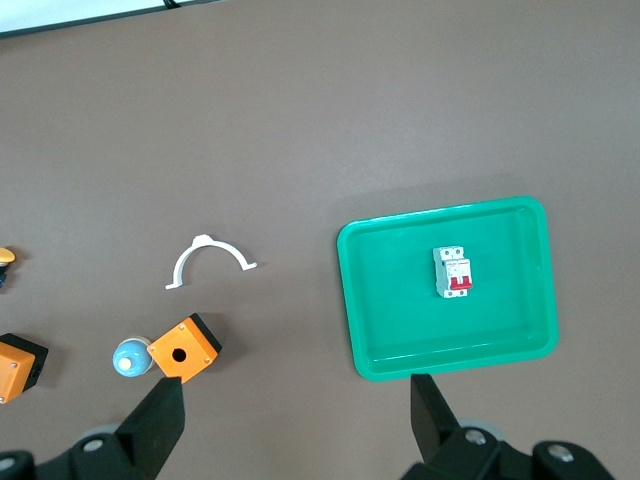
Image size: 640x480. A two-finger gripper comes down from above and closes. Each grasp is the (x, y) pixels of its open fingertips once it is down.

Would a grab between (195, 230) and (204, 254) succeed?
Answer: Yes

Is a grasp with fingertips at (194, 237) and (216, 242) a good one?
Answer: No

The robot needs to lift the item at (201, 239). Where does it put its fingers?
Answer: [[202, 228], [208, 250]]

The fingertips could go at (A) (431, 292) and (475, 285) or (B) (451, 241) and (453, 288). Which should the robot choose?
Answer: A

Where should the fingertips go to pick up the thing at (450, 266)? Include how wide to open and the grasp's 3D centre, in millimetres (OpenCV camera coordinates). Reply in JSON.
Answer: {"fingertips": [[427, 276], [478, 271]], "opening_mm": 79, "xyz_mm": [202, 50, 598]}

